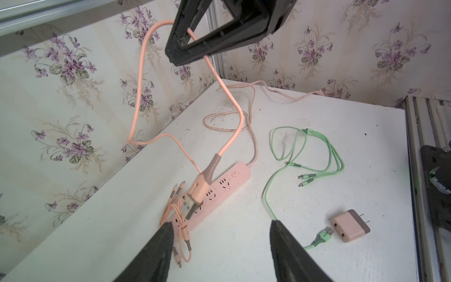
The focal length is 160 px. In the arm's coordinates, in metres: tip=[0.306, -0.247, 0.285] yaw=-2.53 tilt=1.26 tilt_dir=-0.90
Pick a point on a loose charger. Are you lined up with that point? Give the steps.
Loose charger: at (348, 228)
Going straight down, the gripper lands: below the image
Offset right in the image ≈ 0.190 m
Offset up in the image ≈ 0.066 m
Image right, in the arm's axes = (cos(yaw), sin(yaw)) = (cos(-2.53), sin(-2.53)) = (-0.819, -0.574)
Image up, in the arm's axes = (-sin(yaw), cos(yaw)) = (0.574, -0.819)
Move = offset right × image right + offset up × image up = 0.190 × (-0.819, -0.574) + 0.066 × (0.574, -0.819) = (-0.118, -0.163) m
New position = tip + move = (0.306, -0.247) + (-0.118, -0.163) = (0.188, -0.410) m
Distance to move = √((-0.118)² + (-0.163)²) = 0.201 m
Lined up (within 0.02 m)? 0.201 ≥ 0.02, so no
